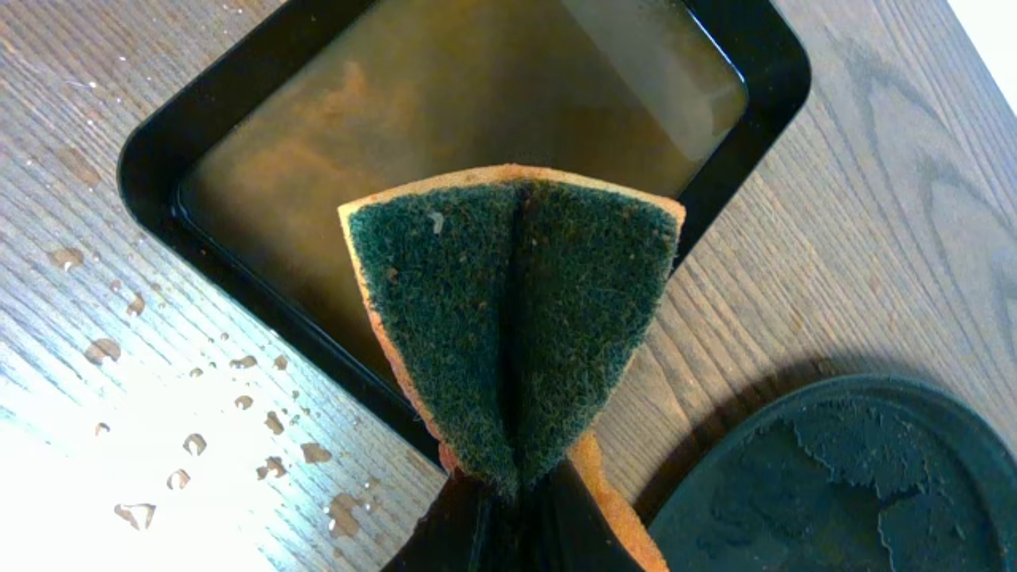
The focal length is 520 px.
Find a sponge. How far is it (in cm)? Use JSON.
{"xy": [514, 255], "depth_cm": 8.0}
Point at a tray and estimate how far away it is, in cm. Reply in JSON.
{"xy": [178, 135], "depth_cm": 18.7}
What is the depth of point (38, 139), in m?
0.194
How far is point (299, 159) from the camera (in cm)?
22.1
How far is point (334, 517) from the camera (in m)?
0.229
